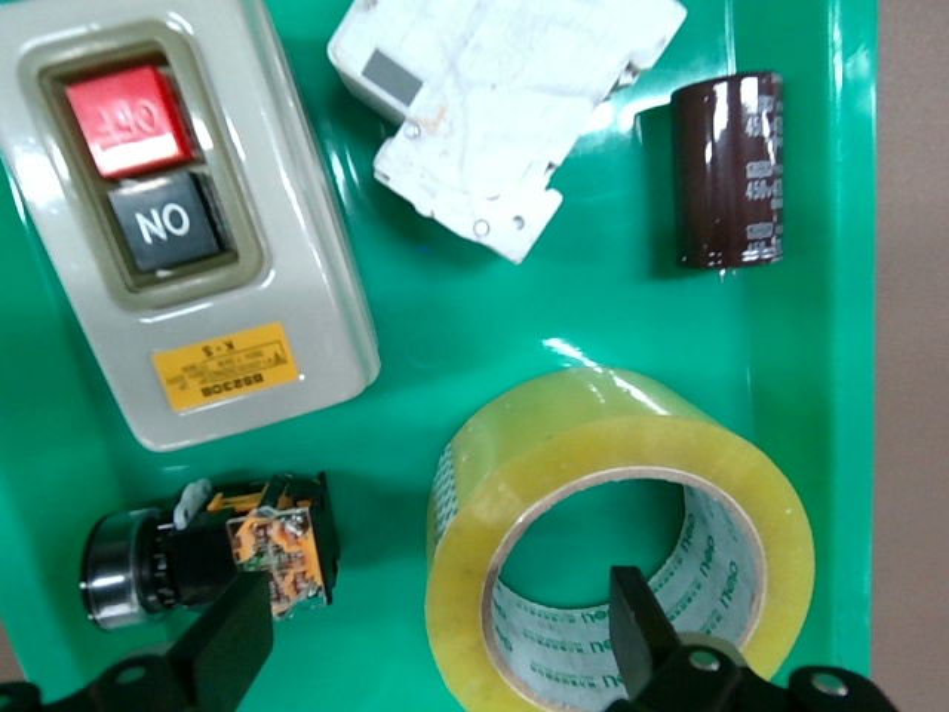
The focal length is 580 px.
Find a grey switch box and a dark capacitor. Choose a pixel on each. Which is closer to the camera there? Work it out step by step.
Grey switch box: at (177, 221), depth ≈ 12.0 cm
Dark capacitor: at (727, 172), depth ≈ 15.6 cm
Comparison: 12.0 < 15.6
Closer to the camera: grey switch box
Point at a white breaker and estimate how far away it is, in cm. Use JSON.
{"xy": [476, 119], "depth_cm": 13.8}
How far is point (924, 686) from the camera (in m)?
0.24
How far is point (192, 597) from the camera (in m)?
0.17
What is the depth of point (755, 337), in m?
0.19
